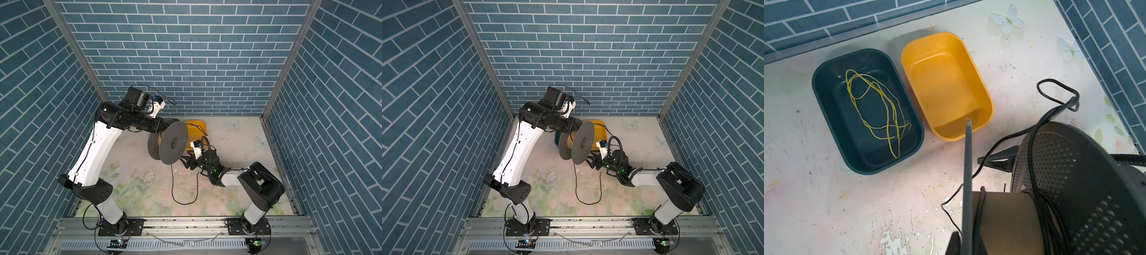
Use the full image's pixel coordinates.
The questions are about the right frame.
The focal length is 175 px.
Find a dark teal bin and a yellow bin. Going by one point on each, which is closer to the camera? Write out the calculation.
Dark teal bin: at (882, 168), depth ~ 35.5 cm
Yellow bin: at (943, 79), depth ~ 48.0 cm
Depths: 35.5 < 48.0
Closer: dark teal bin
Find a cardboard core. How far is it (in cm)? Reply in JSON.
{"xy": [1013, 226], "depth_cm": 11.2}
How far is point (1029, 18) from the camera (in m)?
0.59
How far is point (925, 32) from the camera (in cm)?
49.8
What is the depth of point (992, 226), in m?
0.11
